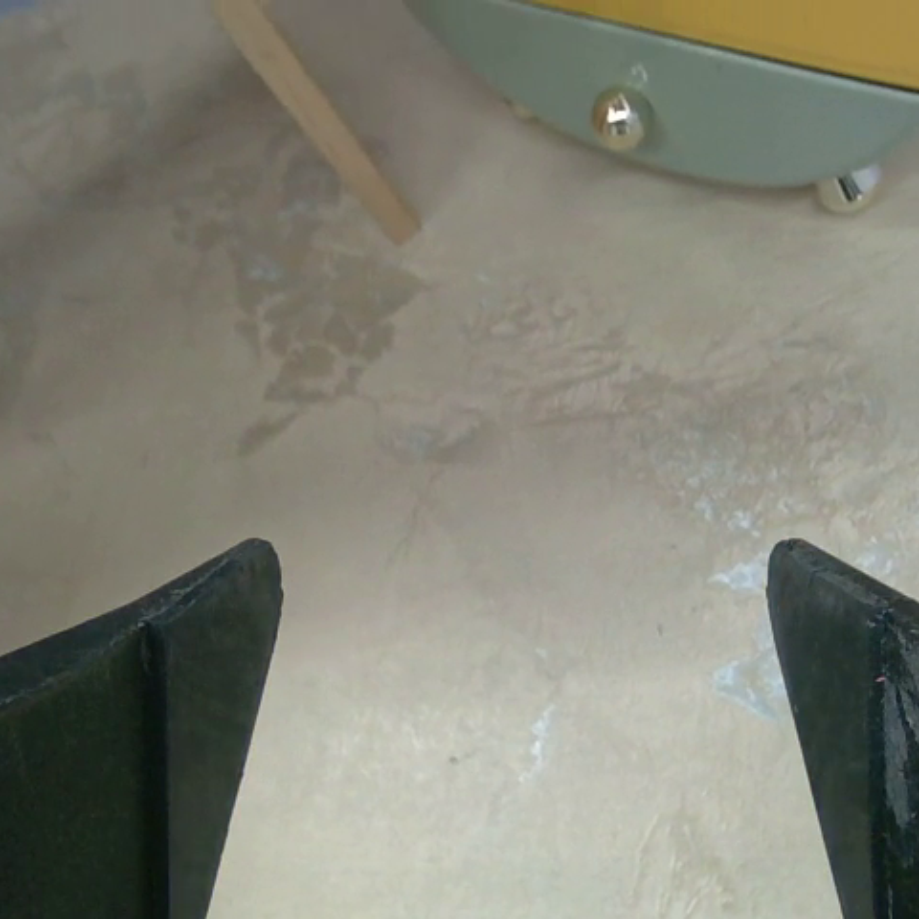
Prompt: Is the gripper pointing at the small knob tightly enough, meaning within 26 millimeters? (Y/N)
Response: N

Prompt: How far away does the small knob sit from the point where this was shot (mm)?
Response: 306

